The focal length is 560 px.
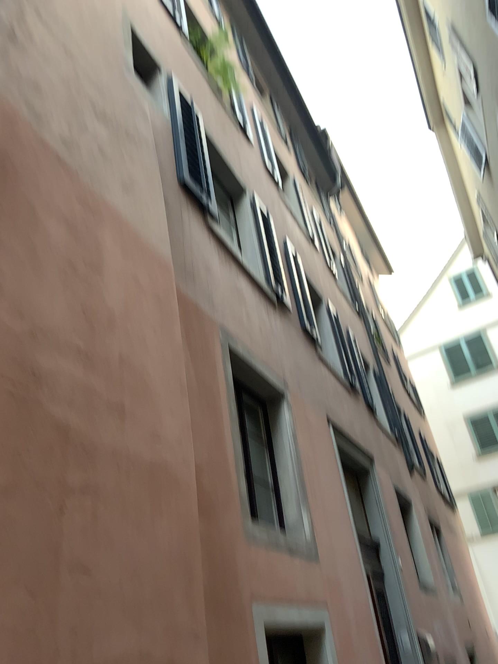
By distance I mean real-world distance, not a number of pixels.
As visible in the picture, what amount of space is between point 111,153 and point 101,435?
1762 mm

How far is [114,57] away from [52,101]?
4.38 feet

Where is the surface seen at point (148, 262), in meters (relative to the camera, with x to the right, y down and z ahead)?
(-0.56, -0.37, 3.05)

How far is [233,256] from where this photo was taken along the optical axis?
486 centimetres

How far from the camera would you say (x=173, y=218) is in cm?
381

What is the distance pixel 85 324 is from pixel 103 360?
0.54ft

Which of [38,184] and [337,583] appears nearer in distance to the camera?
[38,184]

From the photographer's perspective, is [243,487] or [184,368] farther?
[243,487]

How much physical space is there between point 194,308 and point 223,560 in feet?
5.08

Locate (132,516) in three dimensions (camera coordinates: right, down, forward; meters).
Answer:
(-0.44, 0.70, 2.09)

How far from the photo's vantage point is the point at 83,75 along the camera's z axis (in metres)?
3.18

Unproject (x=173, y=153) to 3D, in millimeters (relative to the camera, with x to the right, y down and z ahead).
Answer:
(-587, -1365, 4289)

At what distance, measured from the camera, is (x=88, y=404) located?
6.84ft

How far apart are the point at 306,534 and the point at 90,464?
2.70 metres

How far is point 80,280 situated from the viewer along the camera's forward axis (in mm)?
2338

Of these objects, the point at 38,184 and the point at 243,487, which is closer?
the point at 38,184

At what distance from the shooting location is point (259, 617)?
3189 mm

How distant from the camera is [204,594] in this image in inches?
99.0

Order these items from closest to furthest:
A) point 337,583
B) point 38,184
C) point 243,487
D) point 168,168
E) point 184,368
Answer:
point 38,184
point 184,368
point 243,487
point 168,168
point 337,583

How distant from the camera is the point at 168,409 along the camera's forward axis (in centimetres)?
262

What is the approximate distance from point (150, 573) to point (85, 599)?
0.37m

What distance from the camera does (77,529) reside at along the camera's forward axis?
1812mm

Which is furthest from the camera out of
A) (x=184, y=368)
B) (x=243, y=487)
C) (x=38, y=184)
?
(x=243, y=487)
